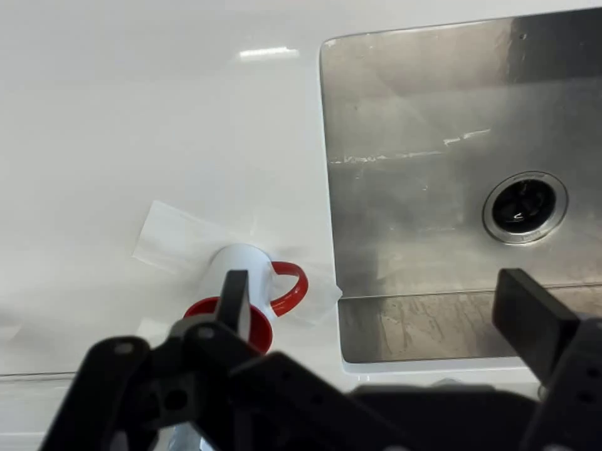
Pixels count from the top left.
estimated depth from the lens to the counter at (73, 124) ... 0.458 m.
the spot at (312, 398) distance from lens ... 0.085 m.
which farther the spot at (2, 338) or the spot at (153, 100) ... The spot at (2, 338).
